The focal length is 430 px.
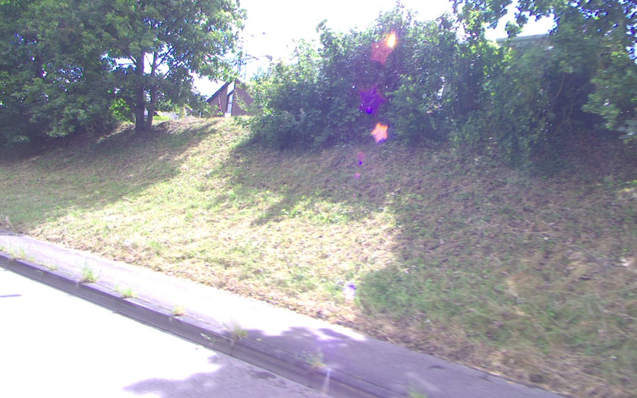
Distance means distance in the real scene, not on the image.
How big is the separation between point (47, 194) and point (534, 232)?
14.4 m

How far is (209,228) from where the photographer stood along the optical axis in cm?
930

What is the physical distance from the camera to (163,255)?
818cm

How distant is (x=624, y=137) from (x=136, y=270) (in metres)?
8.06

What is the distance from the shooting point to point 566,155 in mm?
9484

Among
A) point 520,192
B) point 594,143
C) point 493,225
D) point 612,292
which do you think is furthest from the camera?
point 594,143

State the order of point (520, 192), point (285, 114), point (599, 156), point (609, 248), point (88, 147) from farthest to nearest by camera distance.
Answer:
1. point (88, 147)
2. point (285, 114)
3. point (599, 156)
4. point (520, 192)
5. point (609, 248)

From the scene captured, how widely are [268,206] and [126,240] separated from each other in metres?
3.08

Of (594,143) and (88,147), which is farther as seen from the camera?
(88,147)

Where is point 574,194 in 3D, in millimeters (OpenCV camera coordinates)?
(4911, -92, 7877)

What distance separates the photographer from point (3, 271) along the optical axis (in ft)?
23.4

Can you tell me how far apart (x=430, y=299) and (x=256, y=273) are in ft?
9.64

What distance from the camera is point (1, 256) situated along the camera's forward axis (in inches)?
298

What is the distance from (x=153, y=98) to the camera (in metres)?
20.4

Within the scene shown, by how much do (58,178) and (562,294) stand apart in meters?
16.9

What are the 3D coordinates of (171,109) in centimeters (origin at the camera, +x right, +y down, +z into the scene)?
(-687, -401, 2092)

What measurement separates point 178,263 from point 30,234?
4.91 m

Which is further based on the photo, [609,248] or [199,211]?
[199,211]

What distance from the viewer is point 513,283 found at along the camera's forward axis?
571 cm

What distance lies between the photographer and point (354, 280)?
6470 mm

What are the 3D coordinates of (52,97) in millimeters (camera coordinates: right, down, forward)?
(-10494, -3827, 17903)

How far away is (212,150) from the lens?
1634cm

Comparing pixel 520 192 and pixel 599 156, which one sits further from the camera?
pixel 599 156
